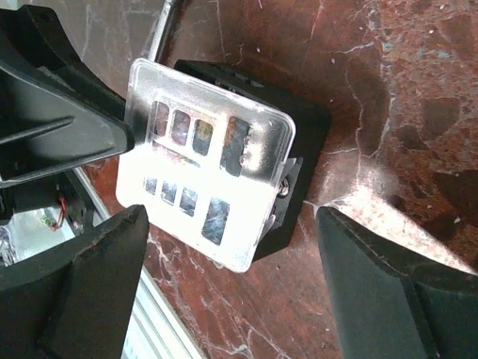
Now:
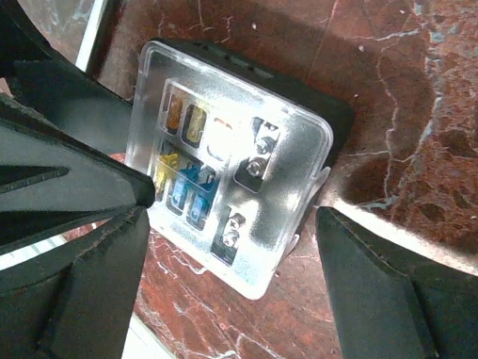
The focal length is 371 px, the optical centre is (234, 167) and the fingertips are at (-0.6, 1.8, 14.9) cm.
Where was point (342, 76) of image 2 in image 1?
[320, 85]
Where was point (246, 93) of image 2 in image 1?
[223, 97]
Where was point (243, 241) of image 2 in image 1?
[227, 223]
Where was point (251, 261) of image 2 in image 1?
[235, 240]
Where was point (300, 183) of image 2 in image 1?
[271, 169]
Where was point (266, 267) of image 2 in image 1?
[248, 244]
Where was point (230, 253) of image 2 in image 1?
[217, 235]
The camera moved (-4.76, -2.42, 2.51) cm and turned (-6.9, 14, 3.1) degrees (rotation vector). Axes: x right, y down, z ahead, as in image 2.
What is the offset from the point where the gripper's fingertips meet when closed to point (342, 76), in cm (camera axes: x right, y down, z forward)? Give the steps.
Same point in image 1: (320, 85)
Lens distortion: small
Corrected for the turn = (320, 85) rotated by (6.9, -14, -3.1) degrees = (223, 37)
Parallax in x = 223 - 342 = -119 px
Pixels from centre = 223 - 234 = -11 px
Depth = (focal length · move right - pixels from centre · move ahead) / parallax = (371 · (-4.76) - (-11) · 2.51) / (-119) = (-1765.96 - (-27.61)) / (-119) = -1738.35 / (-119) = 14.6 cm
Right of the camera = (x - centre x) · depth / focal length = (342 - 234) · 14.6 / 371 = 4.3 cm
Down from the camera = (y - centre y) · depth / focal length = (76 - 167) · 14.6 / 371 = -3.6 cm
Offset = (right, down, depth) - fingertips = (4.3, -3.6, 14.6) - (-0.6, 1.8, 14.9) = (4.9, -5.4, -0.3) cm
Between the fingers? no
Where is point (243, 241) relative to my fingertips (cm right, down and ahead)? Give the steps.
Same point in image 1: (227, 223)
Lens distortion: small
Corrected for the turn = (227, 223) rotated by (6.9, -14, -3.1) degrees = (137, 182)
Parallax in x = 137 - 243 = -106 px
Pixels from centre = 137 - 234 = -97 px
Depth = (focal length · move right - pixels from centre · move ahead) / parallax = (371 · (-4.76) - (-97) · 2.51) / (-106) = (-1765.96 - (-243.47)) / (-106) = -1522.49 / (-106) = 14.4 cm
Right of the camera = (x - centre x) · depth / focal length = (243 - 234) · 14.4 / 371 = 0.3 cm
Down from the camera = (y - centre y) · depth / focal length = (241 - 167) · 14.4 / 371 = 2.9 cm
Offset = (right, down, depth) - fingertips = (0.3, 2.9, 14.4) - (-0.6, 1.8, 14.9) = (0.9, 1.1, -0.5) cm
Between the fingers? yes
